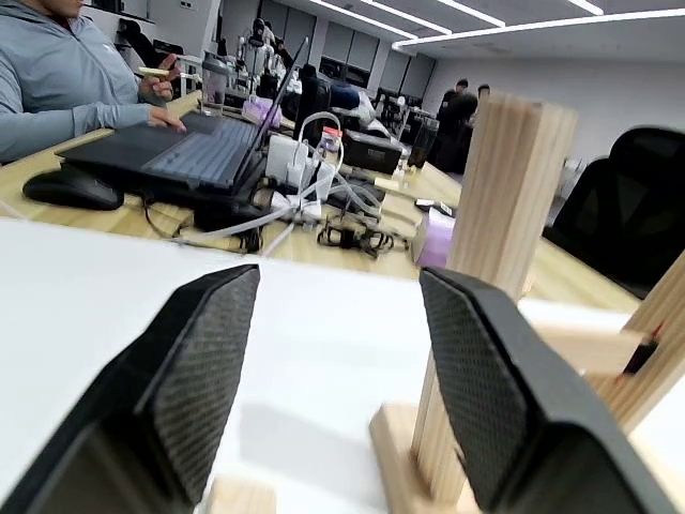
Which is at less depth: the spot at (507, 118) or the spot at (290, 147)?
The spot at (507, 118)
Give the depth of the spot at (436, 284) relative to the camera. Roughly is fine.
Approx. 3 inches
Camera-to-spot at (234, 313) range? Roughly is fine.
Approx. 3 inches
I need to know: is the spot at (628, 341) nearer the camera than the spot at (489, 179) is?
No
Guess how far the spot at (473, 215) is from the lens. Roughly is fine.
Approx. 5 inches
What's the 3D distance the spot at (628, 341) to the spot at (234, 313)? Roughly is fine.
Approx. 9 inches
